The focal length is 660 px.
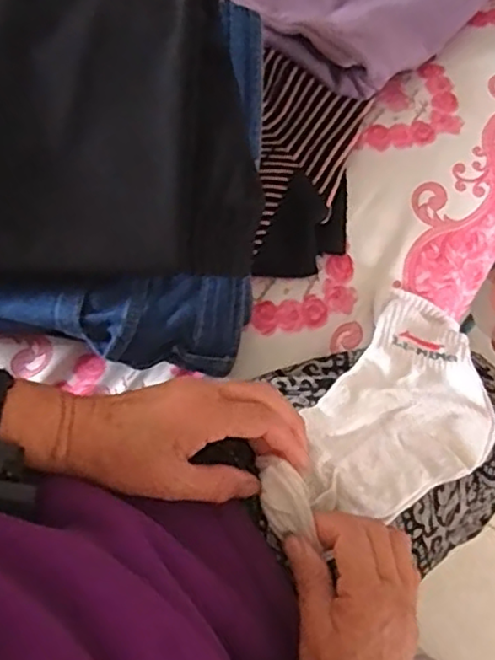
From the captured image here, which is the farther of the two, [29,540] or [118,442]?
[118,442]

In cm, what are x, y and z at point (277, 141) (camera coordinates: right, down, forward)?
(2.8, -17.0, 58.2)

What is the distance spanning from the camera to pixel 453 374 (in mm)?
509

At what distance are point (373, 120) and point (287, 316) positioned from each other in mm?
210

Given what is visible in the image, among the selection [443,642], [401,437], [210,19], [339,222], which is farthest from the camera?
[443,642]

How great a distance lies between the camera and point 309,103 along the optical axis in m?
0.605

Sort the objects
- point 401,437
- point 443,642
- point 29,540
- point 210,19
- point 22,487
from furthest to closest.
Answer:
point 443,642 > point 210,19 > point 401,437 > point 22,487 > point 29,540

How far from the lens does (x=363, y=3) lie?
60.4cm

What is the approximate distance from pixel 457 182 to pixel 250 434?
12.96 inches

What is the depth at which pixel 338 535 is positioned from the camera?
38.3 centimetres

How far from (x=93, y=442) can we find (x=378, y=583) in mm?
174

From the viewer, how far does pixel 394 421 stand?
0.467m

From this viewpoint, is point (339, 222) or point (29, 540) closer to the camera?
point (29, 540)

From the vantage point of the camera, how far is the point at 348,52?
560 mm

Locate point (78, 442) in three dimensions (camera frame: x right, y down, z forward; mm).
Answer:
(-92, 61, 377)

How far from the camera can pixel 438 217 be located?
1.889 ft

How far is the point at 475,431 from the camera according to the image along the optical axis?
0.471m

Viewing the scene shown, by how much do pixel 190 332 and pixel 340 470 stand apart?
0.517ft

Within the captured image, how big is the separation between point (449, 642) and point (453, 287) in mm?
798

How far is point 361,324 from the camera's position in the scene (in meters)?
0.566

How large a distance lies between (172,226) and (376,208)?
19.8 centimetres

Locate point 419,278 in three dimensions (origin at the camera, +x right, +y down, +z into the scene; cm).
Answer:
(15.2, -4.6, 56.9)

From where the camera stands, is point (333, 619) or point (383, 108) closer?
point (333, 619)
